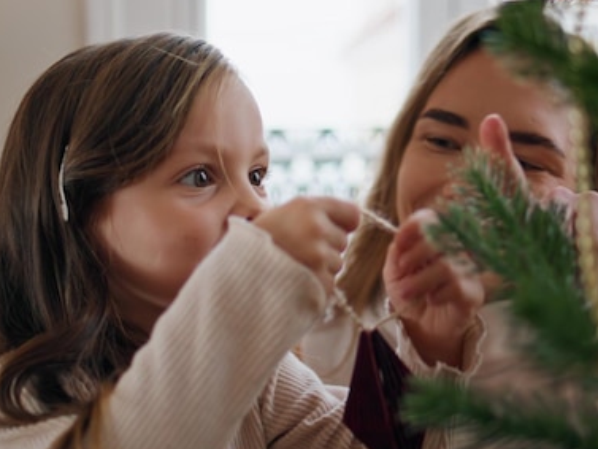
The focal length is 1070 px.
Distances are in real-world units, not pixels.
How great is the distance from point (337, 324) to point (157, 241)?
533mm

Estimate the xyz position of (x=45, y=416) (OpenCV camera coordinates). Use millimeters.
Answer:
(-190, 144, 801)

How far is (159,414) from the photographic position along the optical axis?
696 millimetres

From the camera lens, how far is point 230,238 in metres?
0.71

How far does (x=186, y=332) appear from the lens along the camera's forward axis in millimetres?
708

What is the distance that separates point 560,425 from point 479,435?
0.03 metres

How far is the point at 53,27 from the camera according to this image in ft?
6.42

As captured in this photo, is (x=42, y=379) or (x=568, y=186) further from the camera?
(x=568, y=186)

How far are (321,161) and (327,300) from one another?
4.96 ft

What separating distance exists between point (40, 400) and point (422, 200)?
519 millimetres

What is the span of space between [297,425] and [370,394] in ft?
0.86

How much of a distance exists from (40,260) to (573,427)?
630 millimetres

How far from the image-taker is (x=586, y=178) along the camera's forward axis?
0.52 m

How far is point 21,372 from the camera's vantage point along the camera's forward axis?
861 mm

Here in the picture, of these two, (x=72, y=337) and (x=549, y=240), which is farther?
(x=72, y=337)

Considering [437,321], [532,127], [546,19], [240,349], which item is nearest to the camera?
[546,19]

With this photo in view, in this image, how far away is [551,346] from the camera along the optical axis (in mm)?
405

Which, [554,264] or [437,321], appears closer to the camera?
[554,264]

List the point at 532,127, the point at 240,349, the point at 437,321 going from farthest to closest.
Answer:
the point at 532,127 → the point at 437,321 → the point at 240,349

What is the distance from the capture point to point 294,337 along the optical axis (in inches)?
27.5

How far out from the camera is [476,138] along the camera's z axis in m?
1.17

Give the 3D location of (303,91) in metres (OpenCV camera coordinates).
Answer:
(0.01, -0.28, 2.22)

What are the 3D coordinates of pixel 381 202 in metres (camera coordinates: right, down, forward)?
(0.11, -0.03, 1.42)
